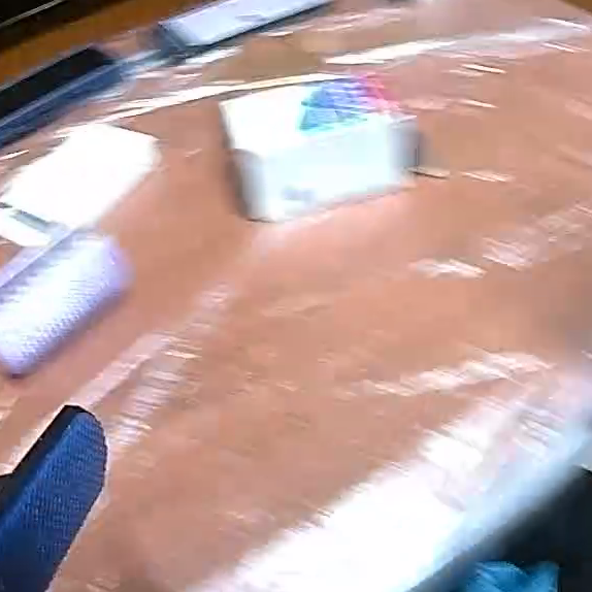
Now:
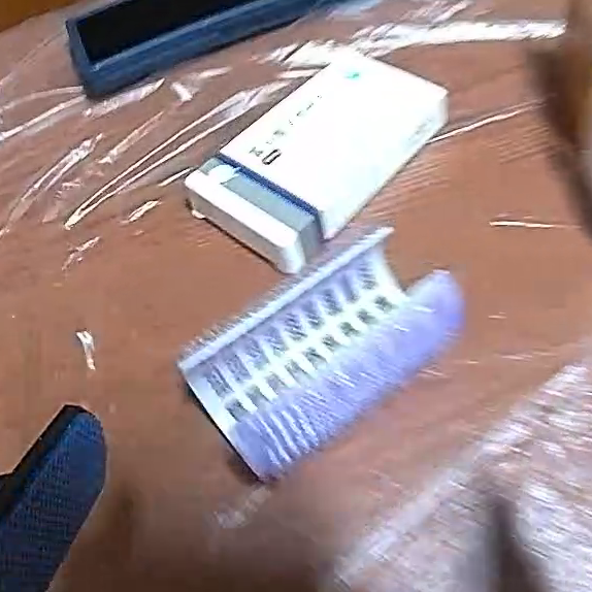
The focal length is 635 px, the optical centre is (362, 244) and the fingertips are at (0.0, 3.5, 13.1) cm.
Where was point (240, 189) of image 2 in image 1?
[14, 220]
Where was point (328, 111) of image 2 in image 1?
[62, 166]
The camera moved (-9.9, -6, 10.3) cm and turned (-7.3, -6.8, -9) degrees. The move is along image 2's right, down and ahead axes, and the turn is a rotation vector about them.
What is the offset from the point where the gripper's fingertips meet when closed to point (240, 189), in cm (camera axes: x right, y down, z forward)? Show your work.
Same point in image 1: (14, 220)
Lens distortion: too large to triangulate
Depth: about 21.5 cm
Right of the camera = (x - centre x) * depth / focal length = (240 - 362) * 21.5 / 635 = -4.1 cm
Down from the camera = (y - centre y) * depth / focal length = (189 - 244) * 21.5 / 635 = -1.9 cm
From the fingertips = (right, down, depth) - fingertips = (-4.1, -1.9, 21.5) - (0.0, 3.5, 13.1) = (-4.1, -5.4, 8.4) cm
Would the fingertips close on that exact spot? no
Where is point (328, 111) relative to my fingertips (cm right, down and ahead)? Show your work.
Same point in image 1: (62, 166)
Lens distortion: too large to triangulate
Depth: about 23.8 cm
Right of the camera = (x - centre x) * depth / focal length = (328 - 362) * 23.8 / 635 = -1.3 cm
Down from the camera = (y - centre y) * depth / focal length = (111 - 244) * 23.8 / 635 = -5.0 cm
From the fingertips = (right, down, depth) - fingertips = (-1.3, -5.0, 23.8) - (0.0, 3.5, 13.1) = (-1.3, -8.5, 10.7) cm
Would the fingertips close on that exact spot? no
